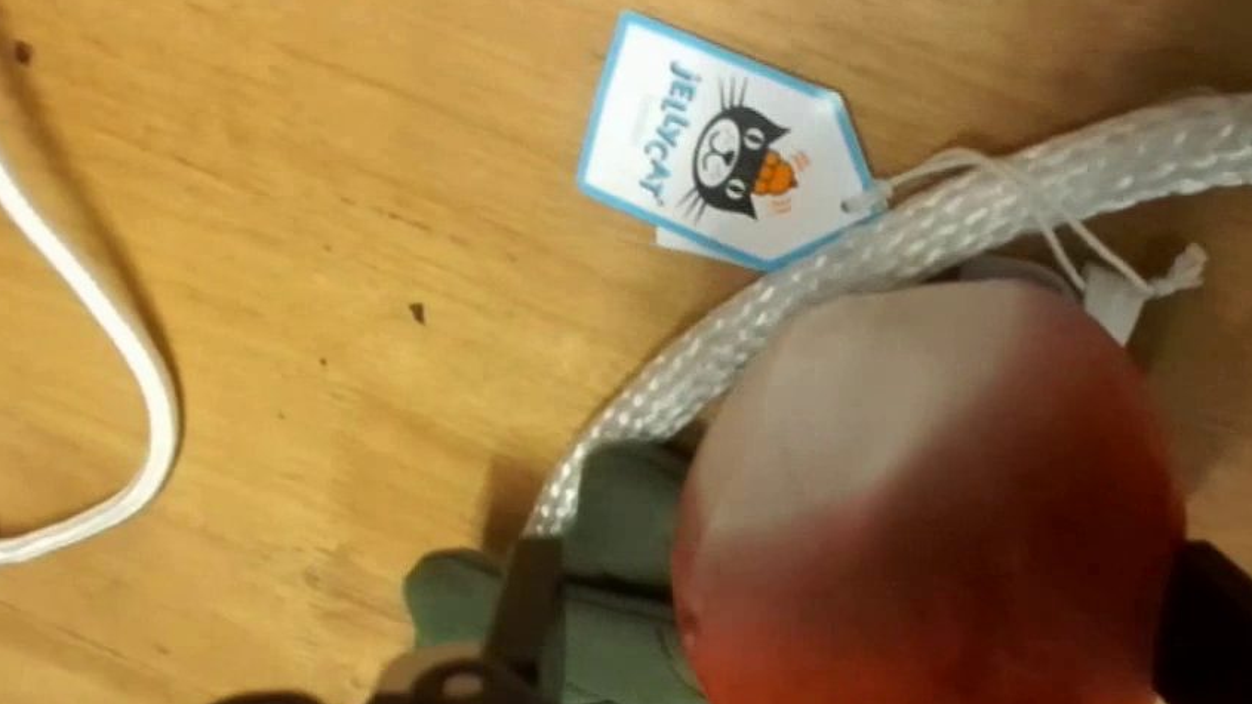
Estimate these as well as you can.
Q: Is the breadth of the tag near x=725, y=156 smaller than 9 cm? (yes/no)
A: yes
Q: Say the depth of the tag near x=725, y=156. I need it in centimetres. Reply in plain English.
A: The distance between the lens and the tag near x=725, y=156 is 18.7 cm.
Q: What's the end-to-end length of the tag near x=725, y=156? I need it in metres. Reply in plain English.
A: A ruler laid along the tag near x=725, y=156 would read about 0.051 m.
